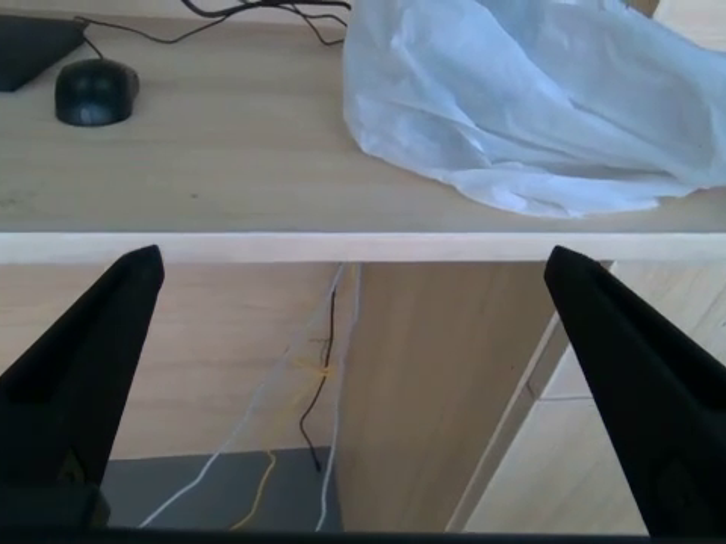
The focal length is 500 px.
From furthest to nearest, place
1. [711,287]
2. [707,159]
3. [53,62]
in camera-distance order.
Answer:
[53,62] > [711,287] > [707,159]

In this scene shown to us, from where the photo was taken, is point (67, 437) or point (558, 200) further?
point (558, 200)

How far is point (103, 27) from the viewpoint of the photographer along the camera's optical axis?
0.52 metres

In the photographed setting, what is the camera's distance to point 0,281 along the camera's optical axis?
0.72m

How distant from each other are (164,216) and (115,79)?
0.16m

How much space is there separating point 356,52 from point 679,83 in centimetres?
18.8

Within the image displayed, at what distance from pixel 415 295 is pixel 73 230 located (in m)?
0.43

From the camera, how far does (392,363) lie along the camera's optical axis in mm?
694

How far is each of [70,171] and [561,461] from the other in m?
0.45

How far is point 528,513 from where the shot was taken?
1.648 ft

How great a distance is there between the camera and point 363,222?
0.866 ft

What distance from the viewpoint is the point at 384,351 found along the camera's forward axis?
72.2cm

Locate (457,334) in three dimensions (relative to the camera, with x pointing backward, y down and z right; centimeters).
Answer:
(-49.5, 6.2, 9.0)

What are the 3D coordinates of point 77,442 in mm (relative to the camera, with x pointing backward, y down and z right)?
(-78, 29, -48)

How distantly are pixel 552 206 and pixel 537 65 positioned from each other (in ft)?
0.25

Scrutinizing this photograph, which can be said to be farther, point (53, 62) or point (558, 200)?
point (53, 62)

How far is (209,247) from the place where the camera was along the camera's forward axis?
241 mm

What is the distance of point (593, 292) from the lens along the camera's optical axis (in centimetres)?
11.3

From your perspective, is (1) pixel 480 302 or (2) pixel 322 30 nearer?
(1) pixel 480 302

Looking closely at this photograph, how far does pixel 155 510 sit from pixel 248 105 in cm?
94.1

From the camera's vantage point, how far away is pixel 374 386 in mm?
780

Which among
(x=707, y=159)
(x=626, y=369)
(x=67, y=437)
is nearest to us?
(x=67, y=437)

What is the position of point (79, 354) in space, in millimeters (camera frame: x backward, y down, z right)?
(-83, 15, -51)
